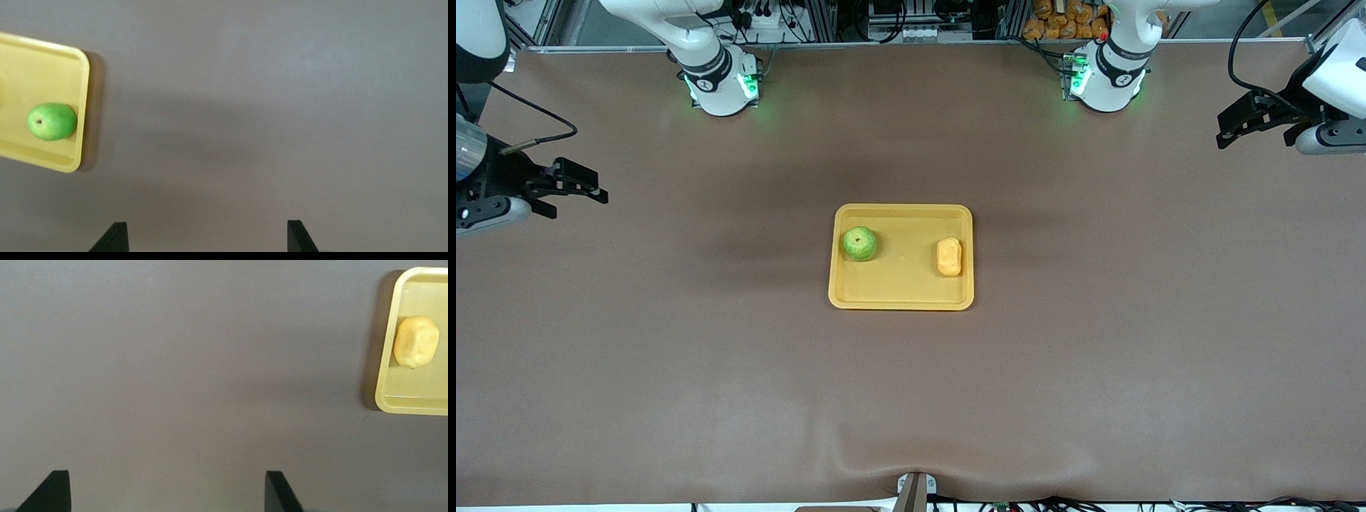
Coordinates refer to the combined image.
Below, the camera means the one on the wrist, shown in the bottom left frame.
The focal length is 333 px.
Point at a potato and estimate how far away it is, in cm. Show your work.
Location: (415, 341)
Edge pixels: (410, 368), (421, 317)
Size in the image = √((421 - 410)² + (368 - 317)²) = 52 px
Real size ≈ 9.0 cm
Depth = focal length × real size / size in the image = 333 × 9.0 / 52 = 57.6 cm
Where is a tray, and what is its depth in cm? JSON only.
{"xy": [417, 403], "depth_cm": 62.4}
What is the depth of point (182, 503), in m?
0.710
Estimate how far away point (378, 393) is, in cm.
61.3
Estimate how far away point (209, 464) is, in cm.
68.3
